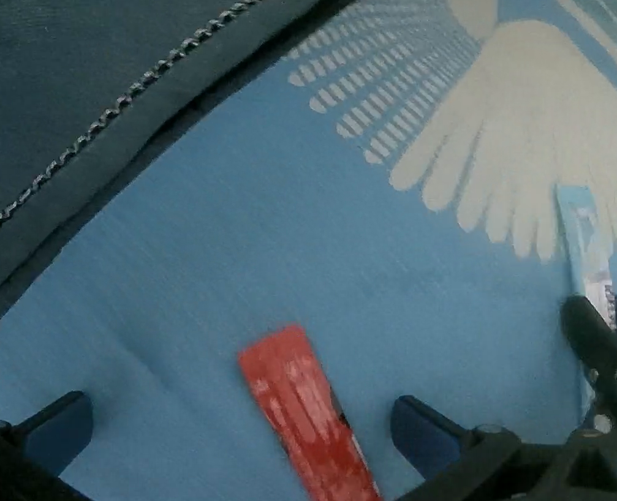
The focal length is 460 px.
real distance the red snack packet @ (306, 419) to the blue cloth @ (257, 259) - 0.06 meters.
the red snack packet @ (306, 419) observed depth - 0.15 meters.
the surface at (116, 331)/the surface at (436, 253) closer to camera - The surface at (116, 331).
